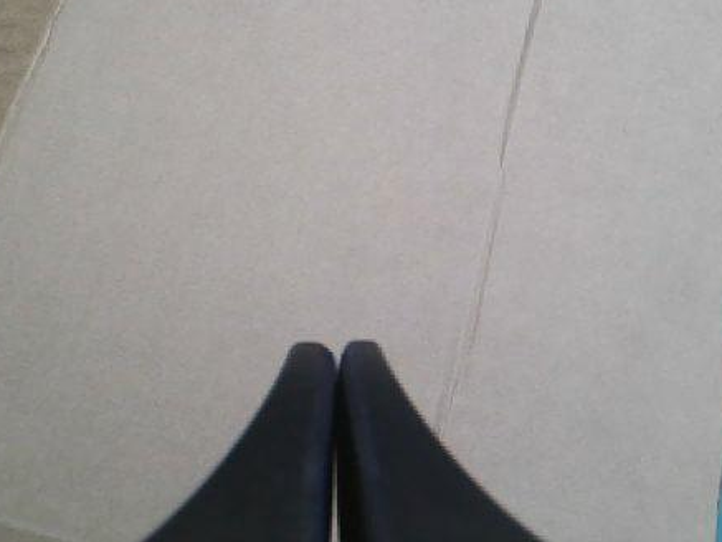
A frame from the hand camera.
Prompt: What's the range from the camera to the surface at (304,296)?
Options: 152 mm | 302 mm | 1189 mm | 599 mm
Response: 302 mm

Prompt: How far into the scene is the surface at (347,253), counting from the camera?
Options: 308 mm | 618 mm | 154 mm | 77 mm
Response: 308 mm

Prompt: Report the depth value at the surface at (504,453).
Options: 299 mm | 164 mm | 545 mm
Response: 299 mm

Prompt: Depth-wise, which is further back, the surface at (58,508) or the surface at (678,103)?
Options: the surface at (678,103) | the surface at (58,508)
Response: the surface at (678,103)

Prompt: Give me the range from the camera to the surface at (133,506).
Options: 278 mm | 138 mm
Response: 278 mm

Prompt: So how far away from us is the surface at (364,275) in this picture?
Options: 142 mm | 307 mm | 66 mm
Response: 307 mm

